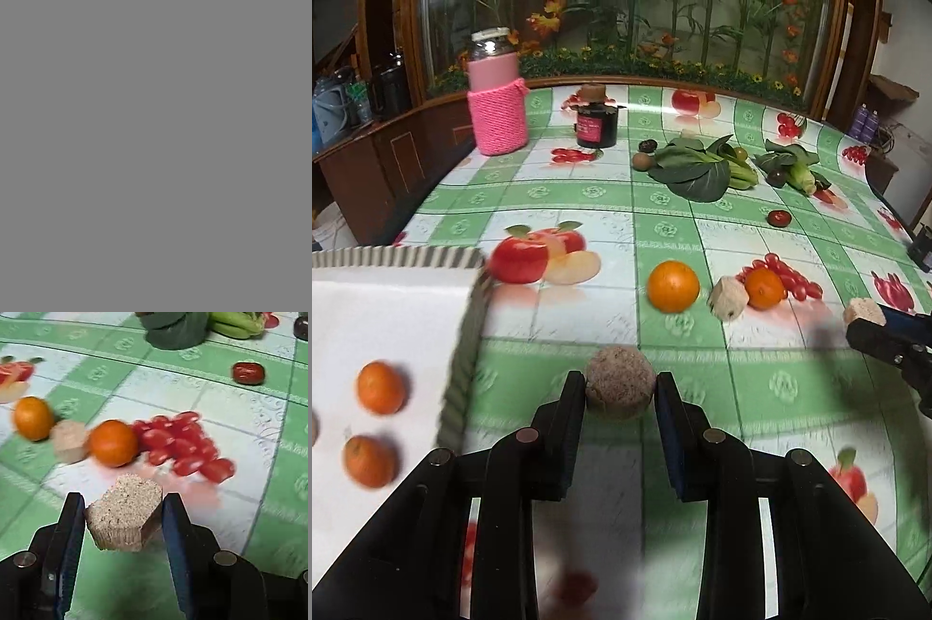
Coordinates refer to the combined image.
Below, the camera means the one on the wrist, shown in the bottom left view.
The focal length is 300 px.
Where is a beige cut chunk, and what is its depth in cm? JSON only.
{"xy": [124, 520], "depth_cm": 10.7}
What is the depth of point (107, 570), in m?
0.151
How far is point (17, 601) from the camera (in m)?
0.061
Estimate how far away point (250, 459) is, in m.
0.181
